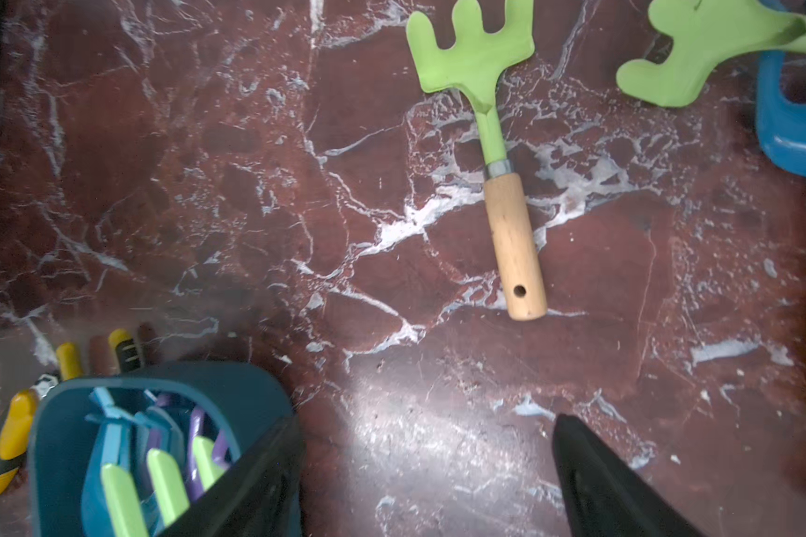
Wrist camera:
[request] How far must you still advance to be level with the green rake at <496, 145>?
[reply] approximately 136 mm
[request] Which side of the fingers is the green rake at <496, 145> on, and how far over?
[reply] right: 41 mm
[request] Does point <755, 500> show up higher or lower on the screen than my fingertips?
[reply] lower
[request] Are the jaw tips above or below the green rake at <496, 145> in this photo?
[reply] below
